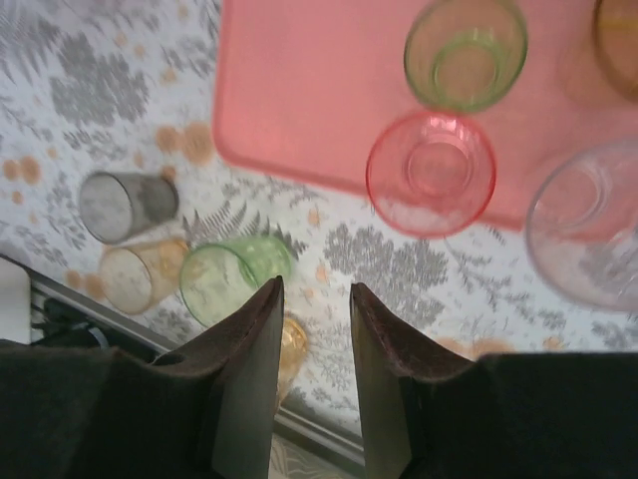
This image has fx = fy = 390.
Q: does the camera sit more than 16 cm from the salmon-pink tray at <299, 89>
A: yes
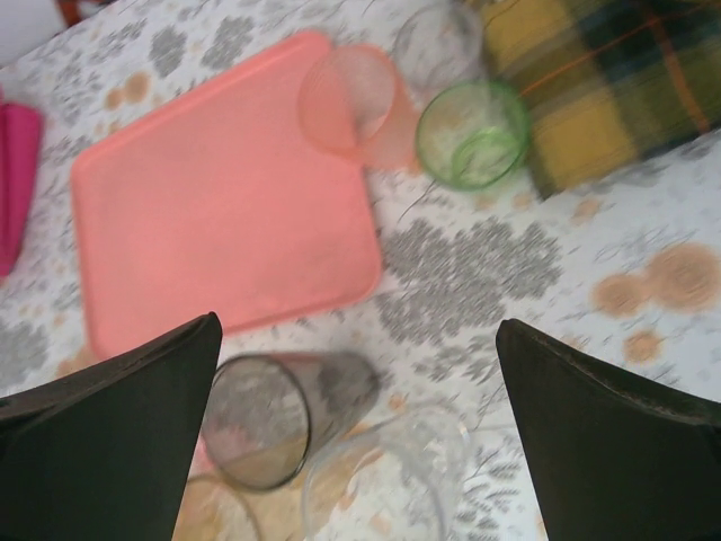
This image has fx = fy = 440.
Q: does the camera sit more than 50 cm from the plaid cloth at <608, 91>
A: no
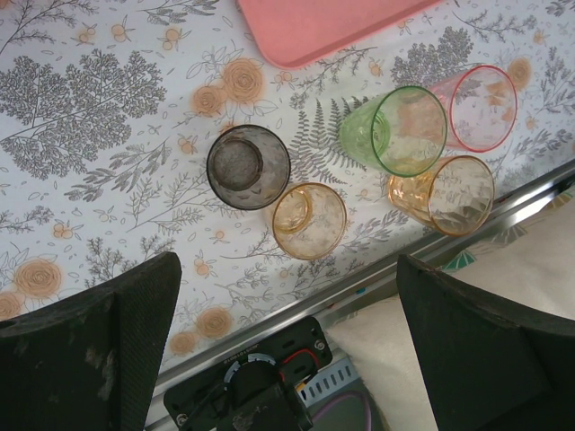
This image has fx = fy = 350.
Q: does the camera sit more than 14 cm from the flowered table at <90, 117>
A: yes
